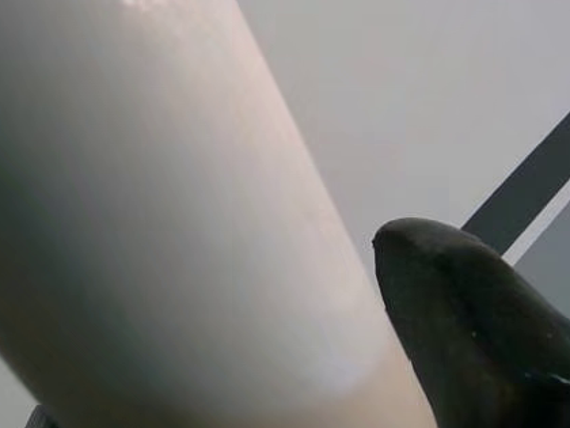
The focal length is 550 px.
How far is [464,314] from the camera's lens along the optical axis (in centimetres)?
6.7

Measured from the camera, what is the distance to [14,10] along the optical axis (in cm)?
5.7

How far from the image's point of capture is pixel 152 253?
61 millimetres

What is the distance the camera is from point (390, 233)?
0.300 feet

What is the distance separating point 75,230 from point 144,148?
0.01 metres

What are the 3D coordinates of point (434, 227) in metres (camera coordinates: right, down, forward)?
(0.024, 0.002, 0.090)

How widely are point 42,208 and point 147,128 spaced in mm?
15

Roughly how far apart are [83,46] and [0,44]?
0.034 ft

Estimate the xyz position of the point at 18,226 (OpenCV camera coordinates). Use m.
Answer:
(-0.031, 0.001, 0.062)

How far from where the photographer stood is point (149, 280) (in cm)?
6.2

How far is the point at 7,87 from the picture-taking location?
0.06 metres

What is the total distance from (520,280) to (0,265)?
0.217 feet

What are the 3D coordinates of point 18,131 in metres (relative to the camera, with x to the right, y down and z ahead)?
(-0.030, -0.009, 0.060)

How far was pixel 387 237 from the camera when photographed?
0.09 metres

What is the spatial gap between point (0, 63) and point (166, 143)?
21mm

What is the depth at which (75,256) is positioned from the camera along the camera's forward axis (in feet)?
0.21

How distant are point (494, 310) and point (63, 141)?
0.05 m

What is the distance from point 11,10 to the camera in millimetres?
57
